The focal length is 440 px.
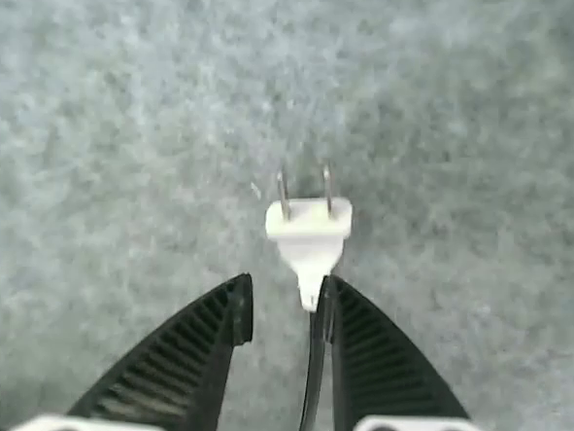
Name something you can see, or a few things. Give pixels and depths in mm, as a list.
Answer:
- plug (309, 221): 130 mm

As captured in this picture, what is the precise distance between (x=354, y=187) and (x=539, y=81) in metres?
0.054

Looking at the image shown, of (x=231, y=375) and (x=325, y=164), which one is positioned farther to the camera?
(x=231, y=375)

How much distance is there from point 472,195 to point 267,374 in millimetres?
100

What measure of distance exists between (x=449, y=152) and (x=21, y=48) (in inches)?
4.63

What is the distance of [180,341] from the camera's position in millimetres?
99

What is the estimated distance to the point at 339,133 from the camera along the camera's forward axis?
0.399 ft

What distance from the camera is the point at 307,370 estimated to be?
0.546 ft

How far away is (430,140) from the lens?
0.121m

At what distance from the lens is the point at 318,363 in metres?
0.164

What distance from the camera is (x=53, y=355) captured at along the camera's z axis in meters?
0.173

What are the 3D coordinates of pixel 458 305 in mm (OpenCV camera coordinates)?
(58, 31, 148)

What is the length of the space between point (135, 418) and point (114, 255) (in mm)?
79

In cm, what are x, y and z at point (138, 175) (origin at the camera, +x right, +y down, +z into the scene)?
(-4.5, -1.2, 13.2)

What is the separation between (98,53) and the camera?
11.5 centimetres

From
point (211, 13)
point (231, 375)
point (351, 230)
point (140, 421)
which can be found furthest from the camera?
point (231, 375)

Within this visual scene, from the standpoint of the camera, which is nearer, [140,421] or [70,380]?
[140,421]

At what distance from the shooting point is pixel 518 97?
114mm
